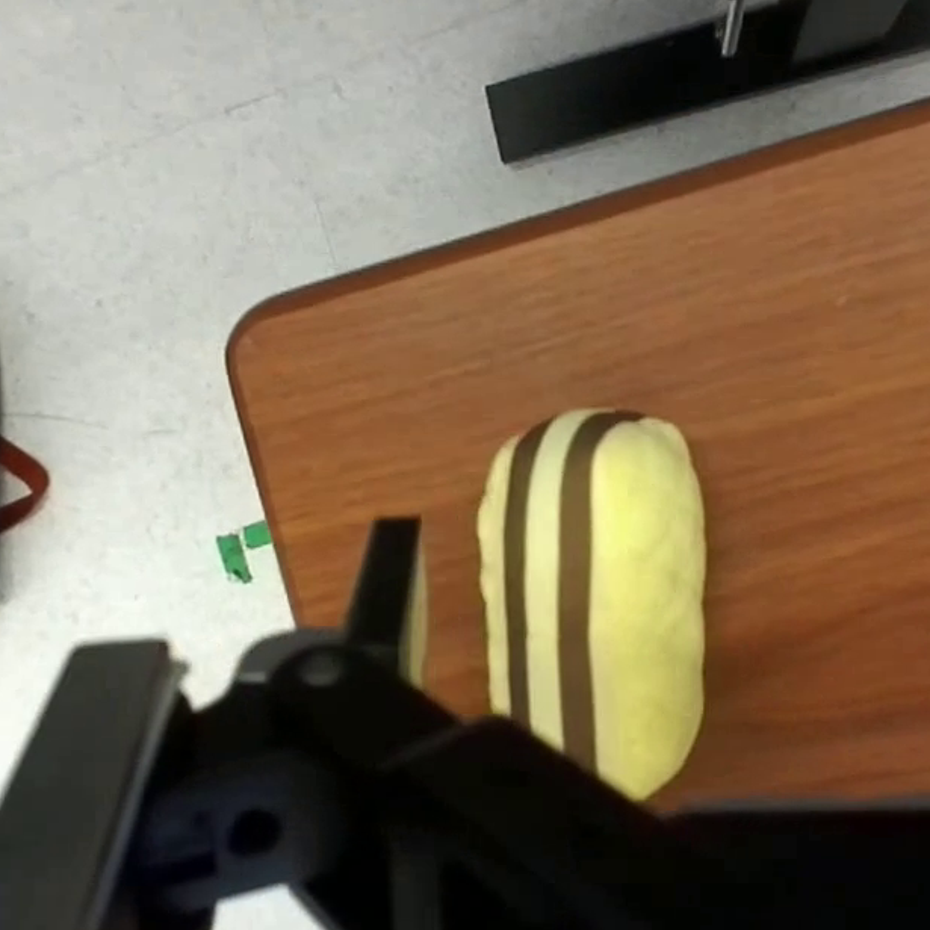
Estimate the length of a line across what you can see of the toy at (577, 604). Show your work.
Real size ≈ 5.0 cm
Endpoints: (484, 604), (703, 604)
Size in pixels = 703 − 484 = 219 px
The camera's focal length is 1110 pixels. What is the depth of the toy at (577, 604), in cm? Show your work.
Depth = focal length × real size / size in pixels = 1110 × 5.0 / 219 = 25.3 cm
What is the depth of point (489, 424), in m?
0.281
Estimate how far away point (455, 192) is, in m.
0.981
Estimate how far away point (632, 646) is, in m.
0.242
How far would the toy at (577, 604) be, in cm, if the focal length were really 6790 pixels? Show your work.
Depth = focal length × real size / size in pixels = 6790 × 5.0 / 219 = 155.0 cm
